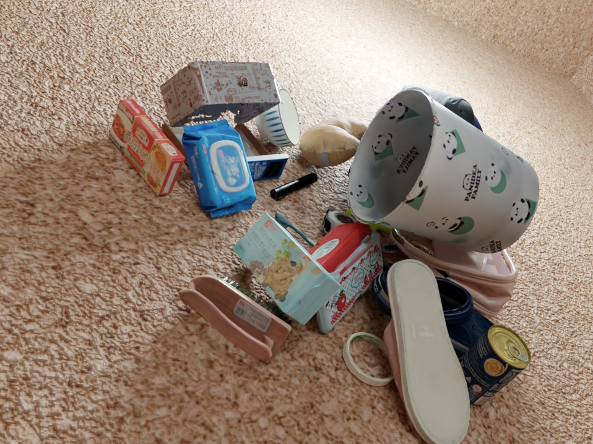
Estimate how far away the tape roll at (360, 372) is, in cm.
82.6
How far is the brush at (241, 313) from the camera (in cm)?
73.2
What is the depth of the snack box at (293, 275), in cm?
79.3
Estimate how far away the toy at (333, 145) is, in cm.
120.5
